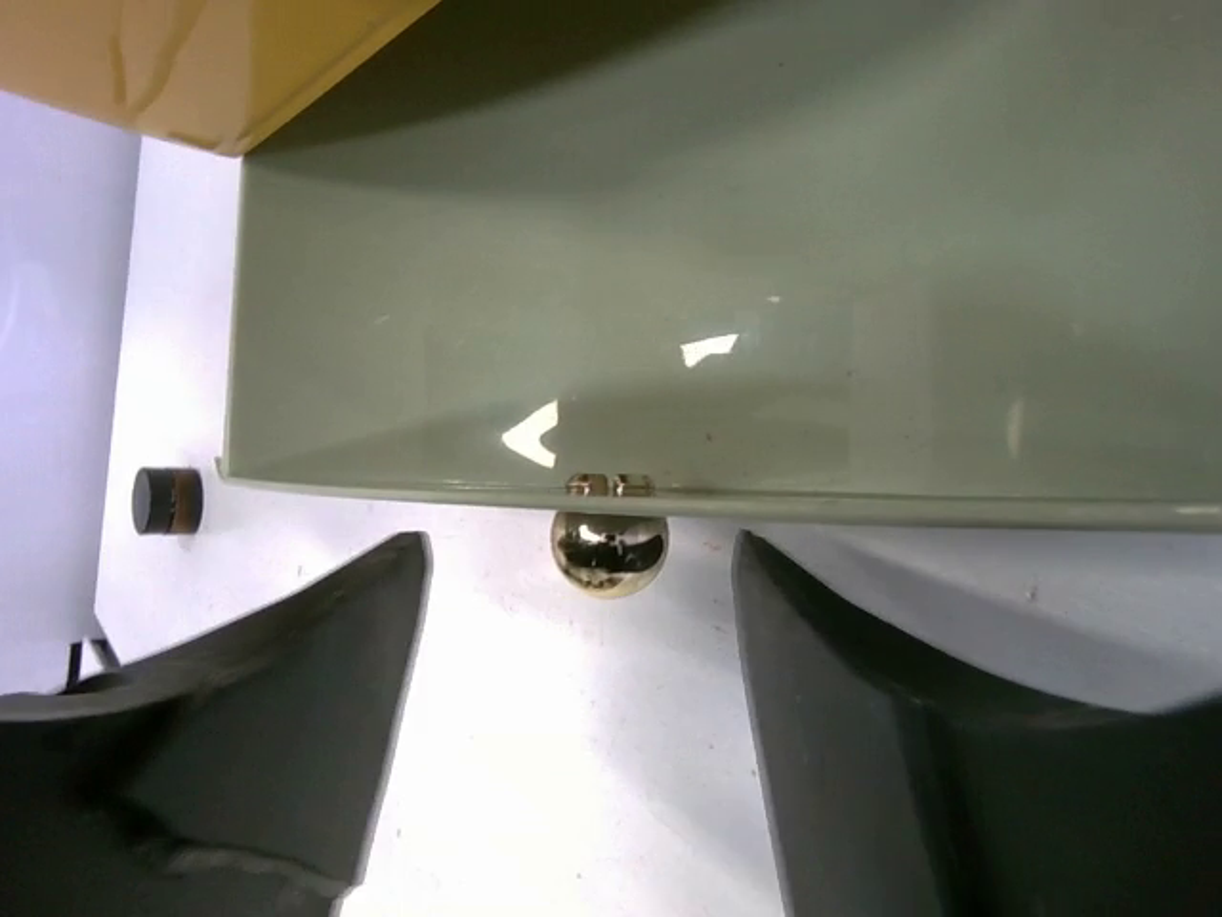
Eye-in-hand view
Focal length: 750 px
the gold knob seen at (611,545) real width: 2.2cm
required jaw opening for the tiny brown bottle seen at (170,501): 4.5cm
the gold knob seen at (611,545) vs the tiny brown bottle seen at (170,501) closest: The gold knob
